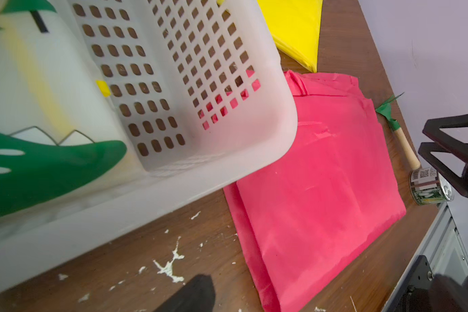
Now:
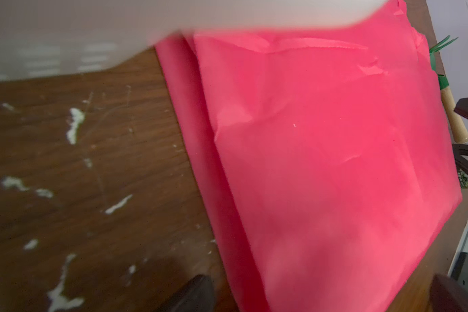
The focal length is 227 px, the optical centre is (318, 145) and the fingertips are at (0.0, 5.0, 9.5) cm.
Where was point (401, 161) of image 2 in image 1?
[345, 188]
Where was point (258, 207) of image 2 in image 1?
[258, 215]
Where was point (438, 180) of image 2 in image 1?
[374, 199]
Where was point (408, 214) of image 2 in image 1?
[350, 220]
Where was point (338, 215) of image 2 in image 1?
[302, 220]
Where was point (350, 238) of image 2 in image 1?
[308, 233]
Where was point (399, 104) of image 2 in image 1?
[339, 152]
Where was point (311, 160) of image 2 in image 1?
[285, 190]
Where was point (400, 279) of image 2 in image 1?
[341, 261]
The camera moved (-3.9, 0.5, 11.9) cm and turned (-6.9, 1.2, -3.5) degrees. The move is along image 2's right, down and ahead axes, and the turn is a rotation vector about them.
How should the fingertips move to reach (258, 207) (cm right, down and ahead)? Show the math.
In image 1: (258, 215)
Lens distortion: small, but non-square pixels can throw off triangulation
Depth ≈ 11.2 cm
Right of the camera ≈ -3.0 cm
Down from the camera ≈ 2.8 cm
From the fingertips = (right, down, depth) − fingertips = (-3.0, 2.8, 11.2) − (0.0, 5.0, 9.5) = (-3.0, -2.2, 1.7) cm
Between the fingers? no
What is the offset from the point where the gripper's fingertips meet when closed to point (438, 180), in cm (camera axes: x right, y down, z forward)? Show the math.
In image 1: (374, 199)
Lens distortion: small
Without the rotation = (374, 199) rotated by (6.9, -1.2, 3.5) degrees = (365, 174)
Disparity in x = 365 − 438 = -73 px
Pixels from centre = 365 − 318 = 47 px
Depth = (focal length × move right − pixels from centre × move ahead) ÷ disparity = (227 × (-3.9) − 47 × 11.9) ÷ (-73) = (-885.3 − 559.3) ÷ (-73) = -1444.6 ÷ (-73) = 19.8 cm
Right of the camera ≈ 10.5 cm
Down from the camera ≈ 2.8 cm
From the fingertips = (right, down, depth) − fingertips = (10.5, 2.8, 19.8) − (0.0, 5.0, 9.5) = (10.5, -2.2, 10.3) cm
Between the fingers? no
